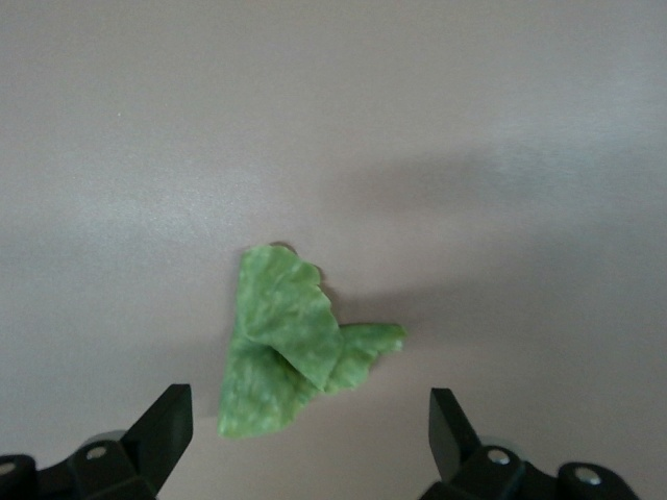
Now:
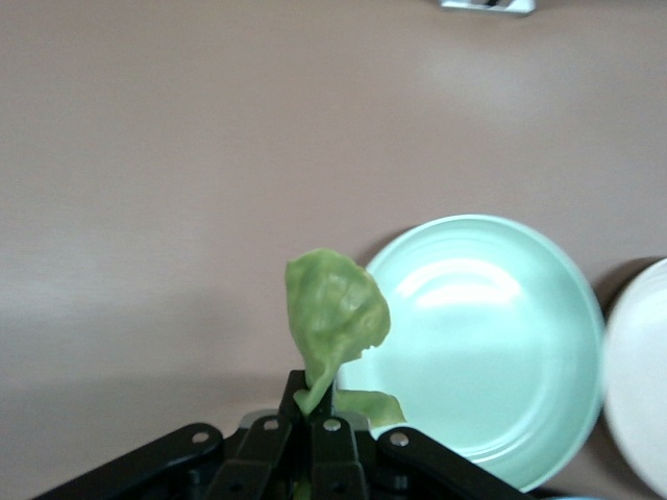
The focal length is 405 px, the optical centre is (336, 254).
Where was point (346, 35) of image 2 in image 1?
out of view
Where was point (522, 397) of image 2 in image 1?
out of view
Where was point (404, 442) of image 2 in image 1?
on the gripper
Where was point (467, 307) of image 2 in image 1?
out of view
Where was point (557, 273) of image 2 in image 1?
out of view
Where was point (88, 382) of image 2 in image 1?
[488, 317]
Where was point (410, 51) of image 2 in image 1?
out of view
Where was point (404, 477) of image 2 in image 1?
on the gripper
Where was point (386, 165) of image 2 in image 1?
out of view
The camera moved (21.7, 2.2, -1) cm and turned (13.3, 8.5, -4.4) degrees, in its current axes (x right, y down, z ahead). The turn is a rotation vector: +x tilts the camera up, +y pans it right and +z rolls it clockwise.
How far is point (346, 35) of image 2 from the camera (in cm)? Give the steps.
Match in image 1: out of view, so can't triangulate
Depth by eye ≈ 31.4 cm
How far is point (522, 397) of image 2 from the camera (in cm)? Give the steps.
Match in image 1: out of view, so can't triangulate
Depth by eye ≈ 29.9 cm
